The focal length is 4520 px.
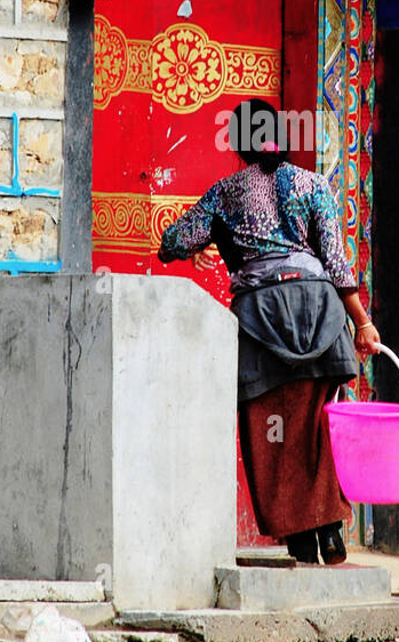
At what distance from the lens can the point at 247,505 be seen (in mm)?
21660

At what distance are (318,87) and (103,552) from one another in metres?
7.10

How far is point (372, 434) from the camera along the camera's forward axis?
17059 mm

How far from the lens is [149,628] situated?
1503 cm

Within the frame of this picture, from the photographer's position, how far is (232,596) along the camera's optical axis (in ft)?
51.6

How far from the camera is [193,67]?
69.7 ft

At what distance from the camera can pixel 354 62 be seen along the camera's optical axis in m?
22.0

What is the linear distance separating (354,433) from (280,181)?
1379mm

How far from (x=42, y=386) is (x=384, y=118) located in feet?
22.6

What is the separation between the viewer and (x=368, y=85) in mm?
22183

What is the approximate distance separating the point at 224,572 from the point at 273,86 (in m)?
6.35

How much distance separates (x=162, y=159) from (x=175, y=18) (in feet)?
2.29

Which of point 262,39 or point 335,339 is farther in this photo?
point 262,39

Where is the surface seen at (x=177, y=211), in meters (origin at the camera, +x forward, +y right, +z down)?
(21.01, -0.10, -0.51)

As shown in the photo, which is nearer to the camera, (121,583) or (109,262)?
(121,583)

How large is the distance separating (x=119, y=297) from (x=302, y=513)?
2.65 meters

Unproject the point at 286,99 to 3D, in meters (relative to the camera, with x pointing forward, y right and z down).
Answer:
(21.91, 0.42, -1.07)

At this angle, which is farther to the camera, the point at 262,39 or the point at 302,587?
the point at 262,39

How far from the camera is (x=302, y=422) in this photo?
1766 cm

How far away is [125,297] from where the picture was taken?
1524cm

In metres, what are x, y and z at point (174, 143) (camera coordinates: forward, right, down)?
(21.04, -0.12, -0.83)
